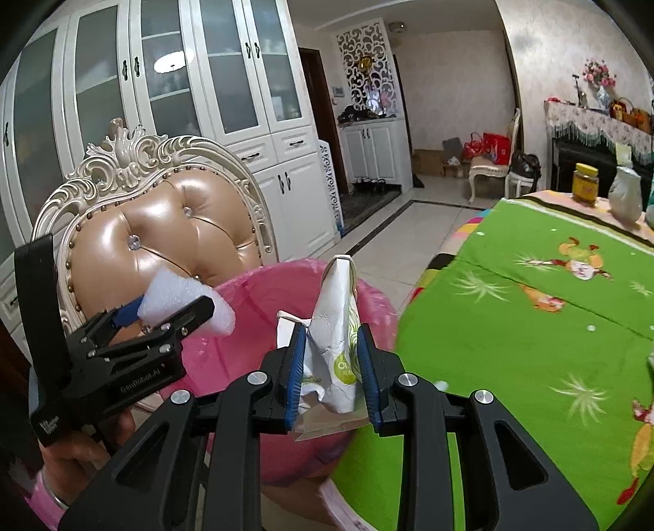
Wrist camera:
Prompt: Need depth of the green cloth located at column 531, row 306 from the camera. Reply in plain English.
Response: The distance between the lens and the green cloth located at column 531, row 306 is 222 mm.

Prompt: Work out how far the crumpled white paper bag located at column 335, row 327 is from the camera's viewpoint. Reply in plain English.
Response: The distance from the camera to the crumpled white paper bag located at column 335, row 327 is 111 mm.

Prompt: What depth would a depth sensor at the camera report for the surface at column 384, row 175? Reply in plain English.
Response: The surface at column 384, row 175 appears at a camera distance of 3049 mm.

